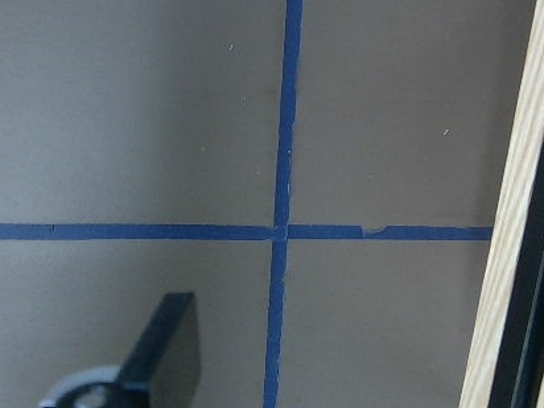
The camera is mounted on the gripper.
Operator: Please report the distance between the lens and the point at (69, 398).
(1) 4.1 in
(2) 8.2 in
(3) 5.8 in
(4) 2.9 in
Robot: (1) 4.1 in
Operator: I want to know how far the point at (174, 86) is from the camera.
(1) 29.2 in
(2) 20.6 in
(3) 10.3 in
(4) 14.5 in
Robot: (4) 14.5 in
Operator: How far away does the point at (358, 359) sit from the point where this was shot?
(1) 16.9 in
(2) 11.6 in
Robot: (1) 16.9 in
Operator: Determine the distance from the point at (69, 398) to the point at (259, 248).
(1) 6.1 in
(2) 11.7 in
(3) 3.2 in
(4) 22.3 in
Robot: (2) 11.7 in
Operator: From this vantage point, how far off is the point at (161, 71)?
(1) 14.4 in
(2) 22.2 in
Robot: (1) 14.4 in
Operator: the depth at the point at (502, 42)?
(1) 14.8 in
(2) 9.9 in
Robot: (1) 14.8 in
